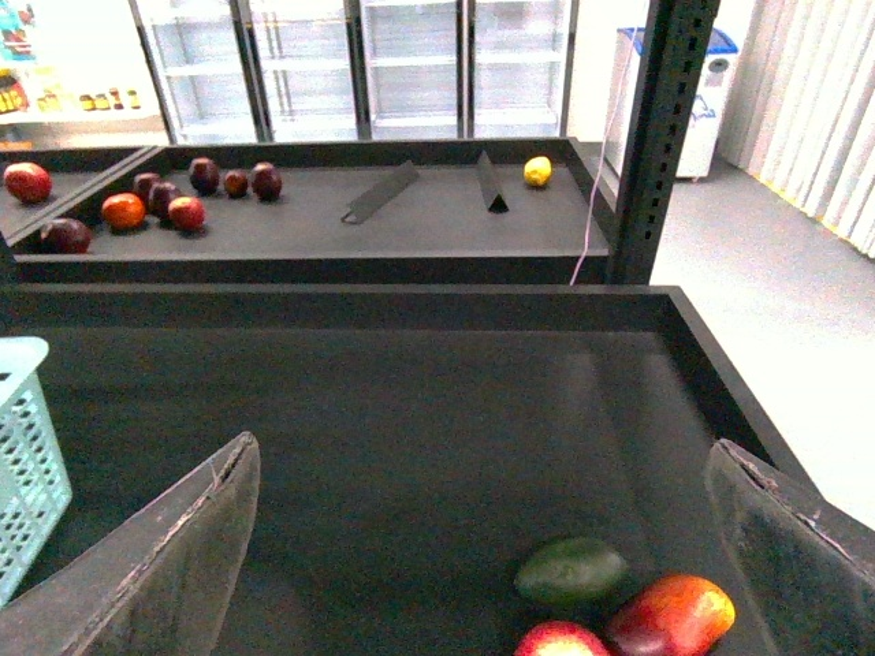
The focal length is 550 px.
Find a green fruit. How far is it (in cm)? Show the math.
Position in the image: (573, 571)
Endpoints: (517, 572), (628, 572)
Size in pixels = 628 - 517 = 111 px
Actual size ≈ 9.5 cm
Depth = focal length · actual size / size in pixels = 550 · 9.5 / 111 = 47.1 cm
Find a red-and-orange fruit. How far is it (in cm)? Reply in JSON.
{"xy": [670, 617], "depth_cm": 41.5}
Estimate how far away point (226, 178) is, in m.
1.378
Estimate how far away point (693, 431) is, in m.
0.666
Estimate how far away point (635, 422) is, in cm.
68.0
